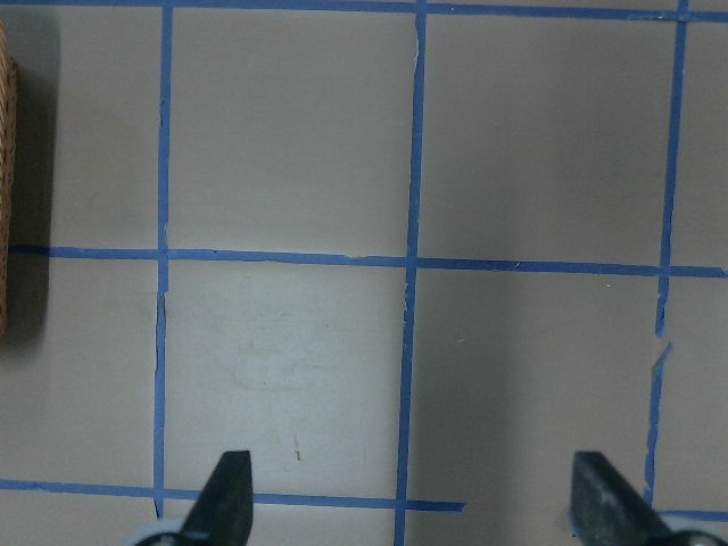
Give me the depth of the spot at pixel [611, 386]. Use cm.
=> 50.8 centimetres.
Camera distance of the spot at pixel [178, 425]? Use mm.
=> 517 millimetres.
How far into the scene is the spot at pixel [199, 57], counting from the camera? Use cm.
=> 49.9 centimetres.
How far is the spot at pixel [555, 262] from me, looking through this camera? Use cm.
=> 50.3 centimetres.
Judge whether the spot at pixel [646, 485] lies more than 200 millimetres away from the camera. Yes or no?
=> Yes.
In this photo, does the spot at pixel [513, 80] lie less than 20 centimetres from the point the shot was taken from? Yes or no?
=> No.
